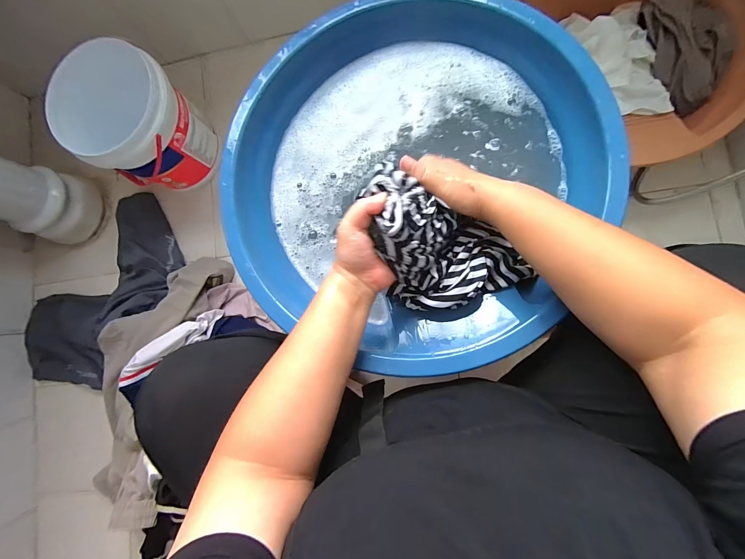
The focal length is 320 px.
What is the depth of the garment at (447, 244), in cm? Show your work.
Endpoints: (372, 173), (534, 277)
Real span ≈ 20.9 cm
Apparent span = √((534 - 372)² + (277 - 173)²) = 193 px
Depth = focal length · real span / apparent span = 320 · 20.9 / 193 = 34.7 cm
